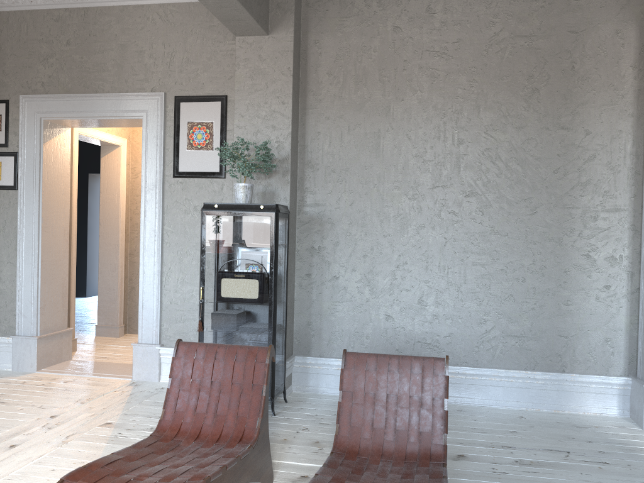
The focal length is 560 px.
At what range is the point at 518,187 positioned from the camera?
4.16 m

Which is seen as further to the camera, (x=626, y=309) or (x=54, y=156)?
(x=54, y=156)

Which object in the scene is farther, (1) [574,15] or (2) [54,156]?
(2) [54,156]

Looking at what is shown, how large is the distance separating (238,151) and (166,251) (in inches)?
42.2

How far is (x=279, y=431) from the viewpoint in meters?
3.56

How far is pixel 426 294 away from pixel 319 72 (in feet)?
6.34

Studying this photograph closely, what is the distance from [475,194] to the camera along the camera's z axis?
13.8 feet

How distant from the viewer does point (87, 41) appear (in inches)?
187

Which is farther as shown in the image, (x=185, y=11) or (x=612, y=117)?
(x=185, y=11)

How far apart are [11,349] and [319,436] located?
10.2ft

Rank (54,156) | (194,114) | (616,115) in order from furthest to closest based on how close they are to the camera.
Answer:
(54,156)
(194,114)
(616,115)

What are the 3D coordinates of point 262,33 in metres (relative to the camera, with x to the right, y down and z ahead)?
(-0.63, -1.58, 4.21)

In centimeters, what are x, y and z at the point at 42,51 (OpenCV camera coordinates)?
(-263, -165, 482)

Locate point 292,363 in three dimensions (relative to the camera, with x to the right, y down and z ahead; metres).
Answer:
(-0.42, 0.95, 4.34)

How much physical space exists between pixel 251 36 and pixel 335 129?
0.96 m

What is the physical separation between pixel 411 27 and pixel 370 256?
178cm

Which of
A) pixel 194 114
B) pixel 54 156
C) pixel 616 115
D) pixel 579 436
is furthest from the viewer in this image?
pixel 54 156

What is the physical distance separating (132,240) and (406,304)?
386 centimetres

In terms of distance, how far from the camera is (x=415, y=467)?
7.59 feet

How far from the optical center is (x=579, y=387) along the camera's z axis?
408 cm

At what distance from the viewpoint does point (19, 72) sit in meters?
4.86

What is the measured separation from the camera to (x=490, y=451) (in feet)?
10.9

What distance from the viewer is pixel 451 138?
4237mm
